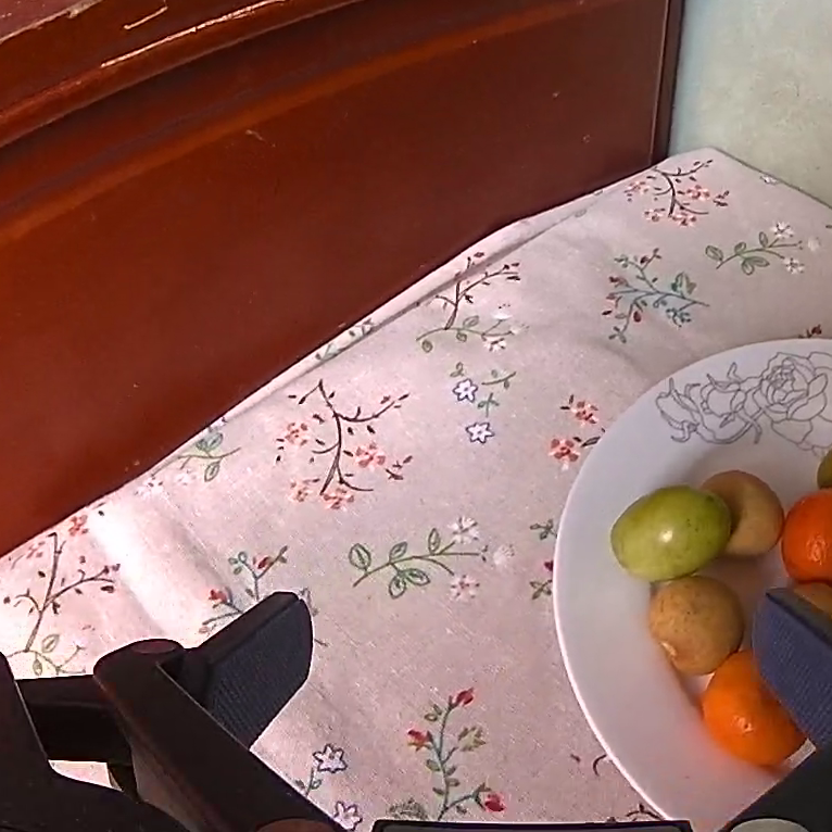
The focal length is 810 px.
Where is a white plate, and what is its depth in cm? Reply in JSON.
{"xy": [765, 408], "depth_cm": 28.7}
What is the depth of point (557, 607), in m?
0.233
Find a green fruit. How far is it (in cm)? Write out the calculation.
Position in the image: (681, 527)
Endpoints: (613, 552), (730, 512)
Span in the image = √((730 − 613)² + (552 − 512)²) = 124 px
Physical span ≈ 3.6 cm
Depth = focal length × physical span / span in the image = 810 × 3.6 / 124 = 23.5 cm
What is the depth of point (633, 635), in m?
0.230
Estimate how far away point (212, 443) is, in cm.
28.3
